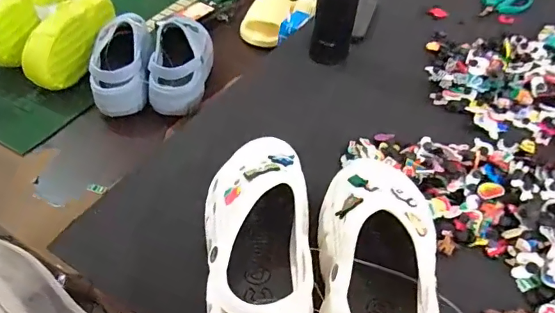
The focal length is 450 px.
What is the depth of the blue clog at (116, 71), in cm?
84.2
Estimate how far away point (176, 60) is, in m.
0.793
